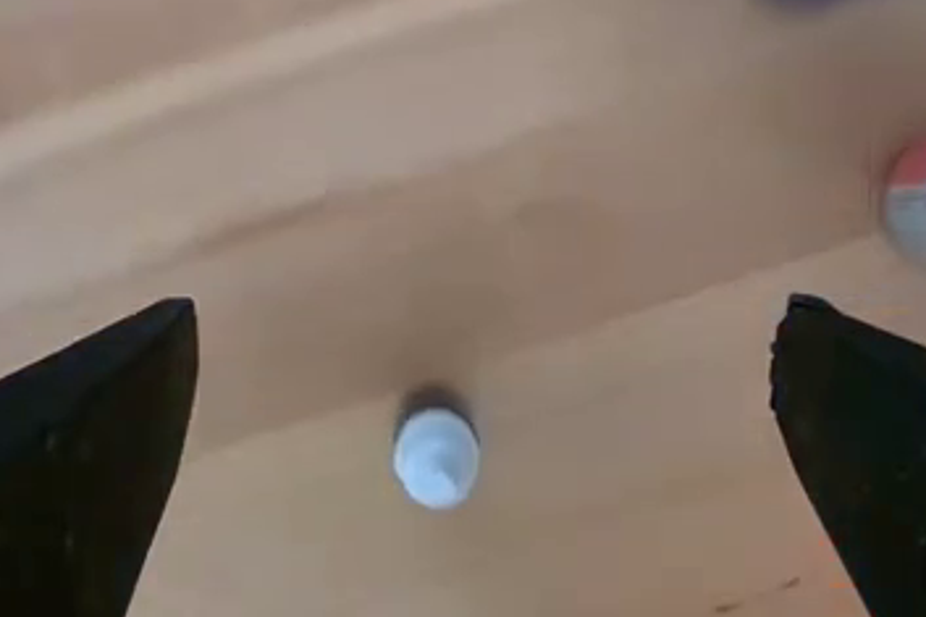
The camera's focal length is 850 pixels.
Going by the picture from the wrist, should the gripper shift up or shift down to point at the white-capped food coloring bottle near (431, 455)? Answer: Down
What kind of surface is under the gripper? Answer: A light wooden surface
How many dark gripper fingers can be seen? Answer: Two
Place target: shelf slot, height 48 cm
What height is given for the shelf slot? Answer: The shelf slot's height is given as 48 cm.
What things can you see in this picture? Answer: A small object with a pale, pointed top, a partly visible red and whitish object, a bit of something purple at the top edge, and two black gripper fingers.
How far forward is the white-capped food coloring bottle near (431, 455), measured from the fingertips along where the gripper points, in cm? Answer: 4.8 centimeters
